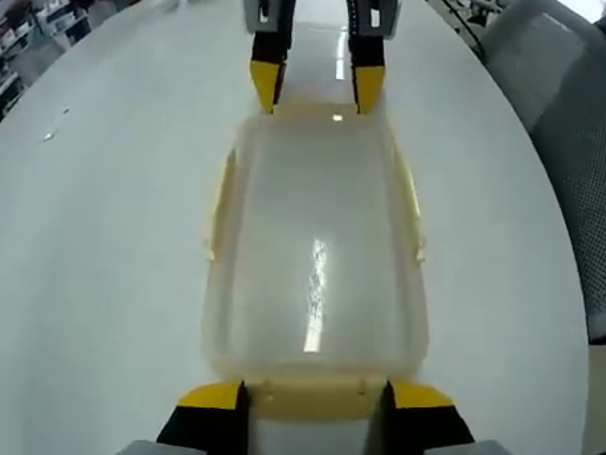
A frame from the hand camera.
Operator: Please compute the straight-line distance between the yellow end latch at (315, 398) and the surface at (201, 282). Reply in plain English.
Robot: Close to 3.4 inches.
Operator: How far apart are the surface at (220, 97) and the surface at (483, 331) in real space, point to point? Reply in plain English.
Robot: 10.9 inches
Operator: Camera distance of the yellow end latch at (315, 398)? Reply in plain English.
Robot: About 4.1 inches from the camera.
Operator: What's the depth of the surface at (220, 97) in this frame? Reply in plain English.
Robot: That's 9.3 inches.
Operator: From where this photo was taken, how far away is the surface at (114, 275)? Reply in plain English.
Robot: Its depth is about 6.1 inches.
Operator: If you measured from the camera, how much farther would the surface at (183, 255) be than the surface at (483, 331)? Reply in plain English.
Robot: Around 1.3 inches deeper.
